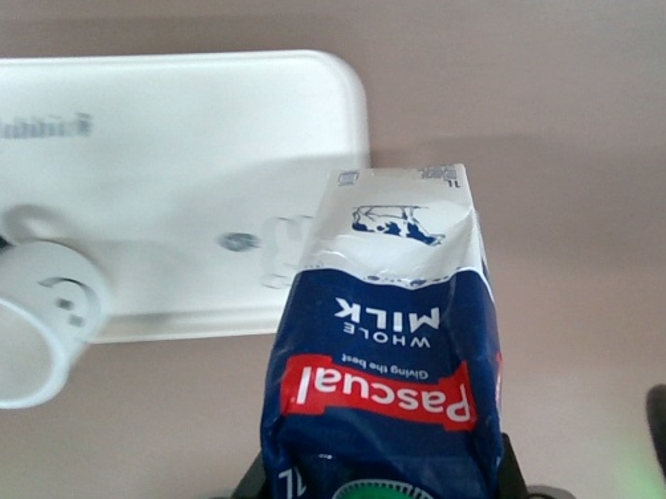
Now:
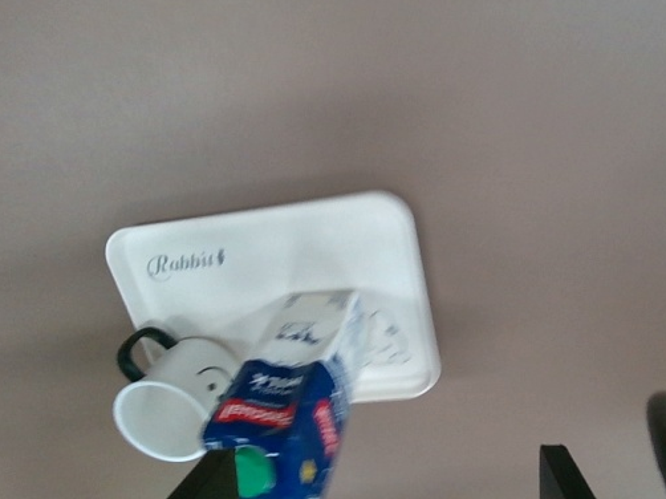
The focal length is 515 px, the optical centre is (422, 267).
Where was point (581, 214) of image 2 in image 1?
[564, 109]
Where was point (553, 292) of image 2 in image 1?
[519, 205]
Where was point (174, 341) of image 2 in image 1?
[11, 243]
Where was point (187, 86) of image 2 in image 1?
out of view
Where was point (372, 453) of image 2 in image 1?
hidden
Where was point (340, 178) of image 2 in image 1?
[267, 27]
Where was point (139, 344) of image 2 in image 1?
out of view
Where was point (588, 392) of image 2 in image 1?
[541, 326]
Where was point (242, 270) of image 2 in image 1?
[117, 147]
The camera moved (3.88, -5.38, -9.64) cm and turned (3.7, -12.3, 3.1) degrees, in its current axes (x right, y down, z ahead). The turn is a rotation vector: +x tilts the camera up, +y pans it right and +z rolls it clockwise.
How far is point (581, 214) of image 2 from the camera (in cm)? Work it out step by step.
Match in image 1: (564, 109)
Lens distortion: small
Without the rotation = (564, 109) rotated by (-3.7, 12.3, -3.1) degrees = (680, 122)
Shift in x = 680 - 581 = 99 px
Pixels from centre = 680 - 422 = 258 px
Depth = (focal length * move right - pixels from centre * move ahead) / shift = (515 * 3.88 - 258 * (-9.64)) / 99 = (1998.2 - (-2487.12)) / 99 = 4485.32 / 99 = 45.3 cm
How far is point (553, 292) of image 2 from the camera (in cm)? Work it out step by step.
Match in image 1: (519, 205)
Lens distortion: small
Without the rotation = (519, 205) rotated by (-3.7, 12.3, -3.1) degrees = (636, 227)
Shift in x = 636 - 553 = 83 px
Pixels from centre = 636 - 422 = 214 px
Depth = (focal length * move right - pixels from centre * move ahead) / shift = (515 * 3.88 - 214 * (-9.64)) / 83 = (1998.2 - (-2062.96)) / 83 = 4061.16 / 83 = 48.9 cm
